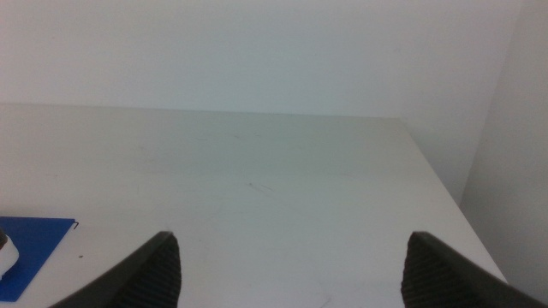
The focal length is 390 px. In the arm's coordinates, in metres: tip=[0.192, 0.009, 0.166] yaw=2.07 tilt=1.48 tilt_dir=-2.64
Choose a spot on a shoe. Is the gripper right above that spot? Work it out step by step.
Shoe: pixel (4, 251)
Where the gripper would land: below the picture
Gap right in the picture ≈ -0.219 m
Gap up in the picture ≈ 0.154 m
Picture right, in the arm's axes = (cos(yaw), sin(yaw)) = (cos(2.07), sin(2.07)) = (-0.479, 0.878)
Picture up, in the arm's axes = (-sin(yaw), cos(yaw)) = (-0.878, -0.479)
Move = gap right × picture right + gap up × picture up = -0.219 × (-0.479, 0.878) + 0.154 × (-0.878, -0.479) = (-0.030, -0.266) m
Goal = tip + move = (0.192, 0.009) + (-0.030, -0.266) = (0.162, -0.257) m
Length of the move = √((-0.030)² + (-0.266)²) = 0.268 m
Lined up (within 0.02 m)? 0.268 ≥ 0.02, so no
